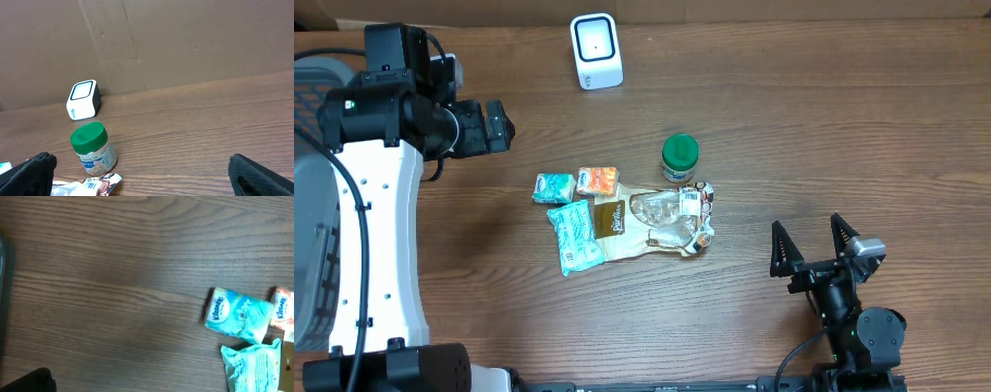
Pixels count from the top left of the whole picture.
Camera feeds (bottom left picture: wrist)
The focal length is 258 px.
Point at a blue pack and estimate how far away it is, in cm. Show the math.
Position in the image: (239, 314)
Edges: (206, 304), (268, 325)
Span in pixels = sqrt((268 - 206)**2 + (325 - 304)**2) = 65 px
Actual span ~ 7.9 cm
Distance = focal length * actual span / span in pixels = 258 * 7.9 / 65 = 31.4 cm
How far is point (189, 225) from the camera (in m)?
0.337
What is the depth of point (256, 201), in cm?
34.1
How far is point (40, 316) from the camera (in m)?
0.329
